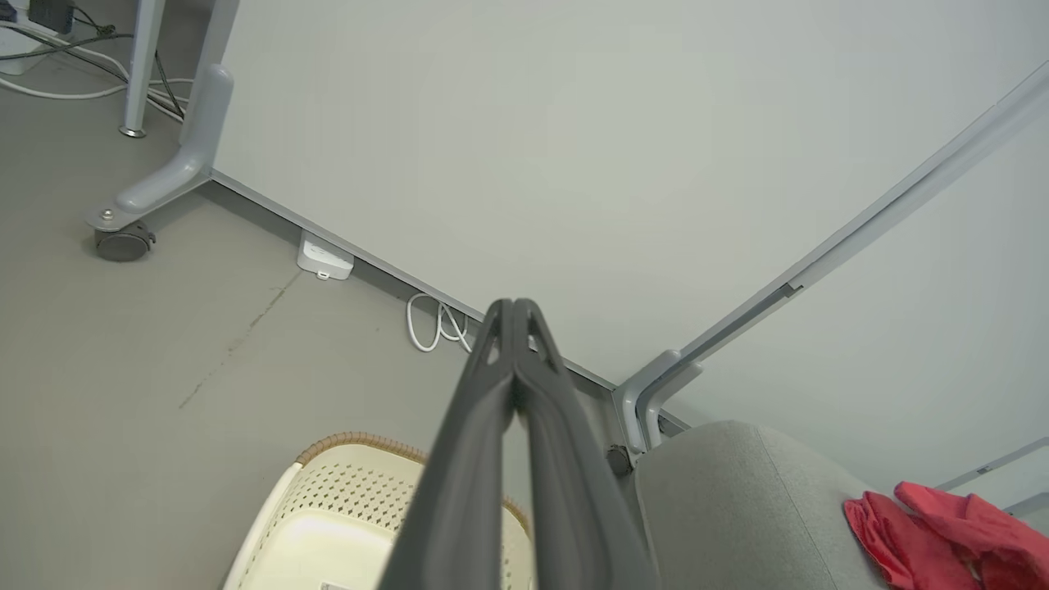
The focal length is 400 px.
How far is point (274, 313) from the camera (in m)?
0.633
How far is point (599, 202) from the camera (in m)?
0.678
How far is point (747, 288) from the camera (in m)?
0.778
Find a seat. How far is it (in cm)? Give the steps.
Position in the image: (737, 501)
Edges: (638, 505), (842, 505)
Apparent size = 842 - 638 = 204 px
Actual size ≈ 28.0 cm
Distance from the camera = focal length · actual size / apparent size = 400 · 28.0 / 204 = 54.9 cm
